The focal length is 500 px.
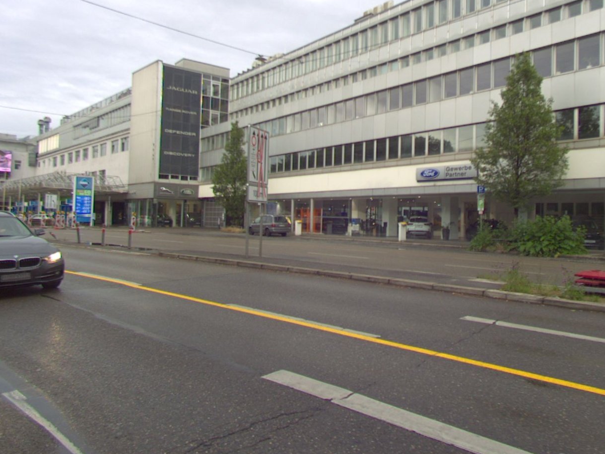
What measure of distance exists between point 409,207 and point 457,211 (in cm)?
2085

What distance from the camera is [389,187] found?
34.8 meters

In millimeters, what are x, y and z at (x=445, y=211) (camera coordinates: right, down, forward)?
(10369, -1110, 35301)

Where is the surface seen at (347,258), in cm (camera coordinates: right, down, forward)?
(159, 106, 1743)

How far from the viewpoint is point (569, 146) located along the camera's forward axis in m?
24.2

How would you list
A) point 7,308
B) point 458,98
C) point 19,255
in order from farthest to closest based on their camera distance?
point 458,98
point 19,255
point 7,308

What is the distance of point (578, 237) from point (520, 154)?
4.48m

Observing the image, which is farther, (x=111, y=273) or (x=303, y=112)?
(x=303, y=112)

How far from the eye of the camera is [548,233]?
2161 centimetres

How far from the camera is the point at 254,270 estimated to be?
12.8 meters

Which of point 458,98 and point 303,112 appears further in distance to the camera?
point 303,112

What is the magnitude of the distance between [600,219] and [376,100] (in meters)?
17.3

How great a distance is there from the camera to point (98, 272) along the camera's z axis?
1301 cm

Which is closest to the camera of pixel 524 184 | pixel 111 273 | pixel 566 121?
pixel 111 273

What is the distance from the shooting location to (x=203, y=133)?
6115cm

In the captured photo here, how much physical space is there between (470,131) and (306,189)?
1541 cm

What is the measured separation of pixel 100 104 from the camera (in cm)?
7534

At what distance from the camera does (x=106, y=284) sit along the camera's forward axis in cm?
1030

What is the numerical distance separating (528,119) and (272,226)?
22948 mm

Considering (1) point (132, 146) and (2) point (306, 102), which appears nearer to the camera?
(2) point (306, 102)

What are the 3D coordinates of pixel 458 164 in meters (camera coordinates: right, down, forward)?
(9.67, -3.74, 29.89)

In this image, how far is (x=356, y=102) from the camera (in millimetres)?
38903

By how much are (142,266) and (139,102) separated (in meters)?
53.4
